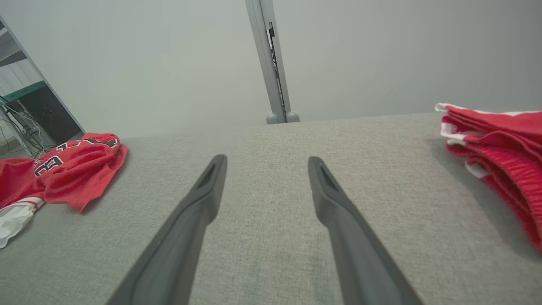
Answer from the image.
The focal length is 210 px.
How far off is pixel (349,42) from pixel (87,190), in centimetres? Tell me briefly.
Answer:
The segment joining pixel (87,190) and pixel (349,42) has a length of 60.9 cm.
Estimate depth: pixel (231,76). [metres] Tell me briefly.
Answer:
In camera coordinates, pixel (231,76) has a depth of 0.650 m.
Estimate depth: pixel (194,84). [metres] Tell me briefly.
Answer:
Along the camera's viewing axis, pixel (194,84) is 0.697 m out.
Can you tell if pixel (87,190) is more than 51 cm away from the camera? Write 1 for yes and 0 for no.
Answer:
0
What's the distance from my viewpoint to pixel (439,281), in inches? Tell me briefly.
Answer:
Pixel (439,281) appears at a camera distance of 5.0 in.
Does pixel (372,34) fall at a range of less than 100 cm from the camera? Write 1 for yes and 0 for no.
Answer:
1
